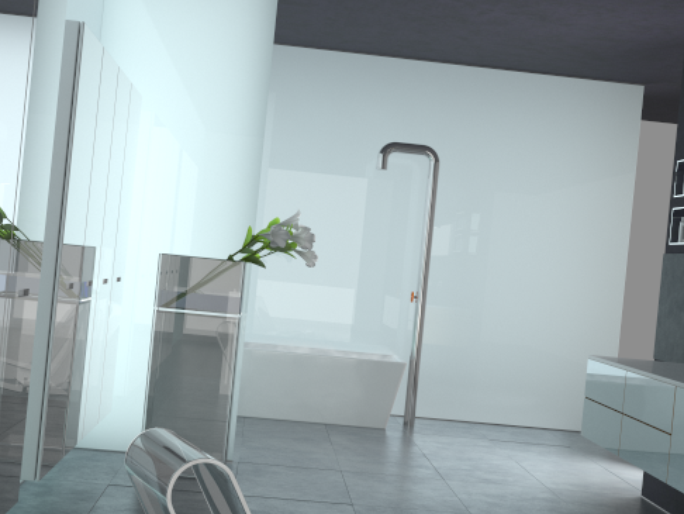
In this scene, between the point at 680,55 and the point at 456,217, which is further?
the point at 456,217

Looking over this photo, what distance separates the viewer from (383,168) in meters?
12.4

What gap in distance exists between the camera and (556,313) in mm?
13298

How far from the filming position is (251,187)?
30.5 ft

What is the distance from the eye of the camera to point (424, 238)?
1246 centimetres

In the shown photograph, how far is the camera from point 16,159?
4763 millimetres

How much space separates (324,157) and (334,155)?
105 mm

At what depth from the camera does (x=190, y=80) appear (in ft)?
30.4

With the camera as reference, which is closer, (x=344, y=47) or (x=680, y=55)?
(x=680, y=55)

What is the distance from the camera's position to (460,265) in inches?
521

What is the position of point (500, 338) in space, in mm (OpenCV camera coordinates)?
(1689, 871, 13263)

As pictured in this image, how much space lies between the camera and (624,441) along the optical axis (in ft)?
24.7

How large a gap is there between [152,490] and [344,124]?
9.29 m

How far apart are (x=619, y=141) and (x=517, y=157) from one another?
1.13 m

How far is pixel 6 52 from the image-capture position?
4.42 meters

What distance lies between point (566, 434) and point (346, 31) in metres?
4.73

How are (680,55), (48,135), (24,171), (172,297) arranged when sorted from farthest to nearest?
(680,55) > (172,297) > (48,135) > (24,171)

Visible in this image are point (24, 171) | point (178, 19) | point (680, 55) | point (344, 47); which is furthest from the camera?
point (344, 47)

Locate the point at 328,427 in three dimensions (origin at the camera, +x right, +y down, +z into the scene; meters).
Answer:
(-0.12, 1.60, 11.75)

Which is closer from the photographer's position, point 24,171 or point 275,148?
point 24,171

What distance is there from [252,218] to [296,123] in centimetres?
402

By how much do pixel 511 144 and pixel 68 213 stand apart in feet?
25.9

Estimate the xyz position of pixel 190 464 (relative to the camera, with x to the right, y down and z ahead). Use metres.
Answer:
(-0.48, 0.66, 3.99)
